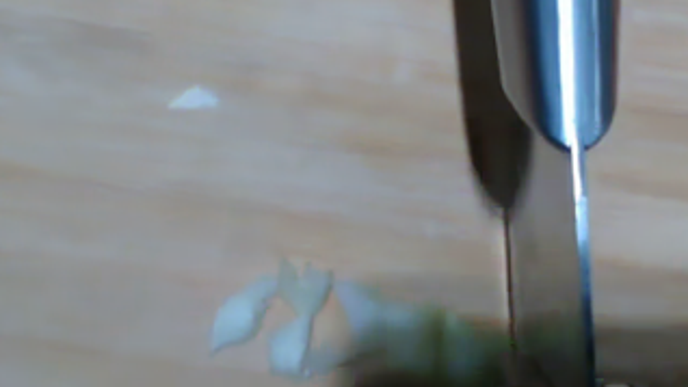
I'd like the distance from the camera to point column 98, row 282. I need it in mm. Reply in plain English.
In this image, the depth of point column 98, row 282 is roughly 237 millimeters.
I'd like the distance from the camera to point column 366, row 98. I need it in mm. Reply in plain English.
The distance between the lens and point column 366, row 98 is 238 millimeters.
Distance of point column 329, row 178 from camera < 400 millimeters?
Yes.
For my depth test, please say which of point column 89, row 137 and point column 548, row 223 is the farther object. Reply in plain English.
Seen from the camera, of point column 89, row 137 and point column 548, row 223 the further one is point column 89, row 137.
How far is point column 98, row 282 located from point column 329, row 178 in mm? Reply in plain English.
The straight-line distance between point column 98, row 282 and point column 329, row 178 is 60 millimeters.
Estimate depth: point column 234, row 42. I need it in mm. Reply in plain English.
In camera coordinates, point column 234, row 42 has a depth of 237 millimeters.
Give an estimate of the distance between point column 548, row 223 and point column 468, row 174. I need it in mm. Reply in plain English.
The straight-line distance between point column 548, row 223 and point column 468, row 174 is 59 millimeters.
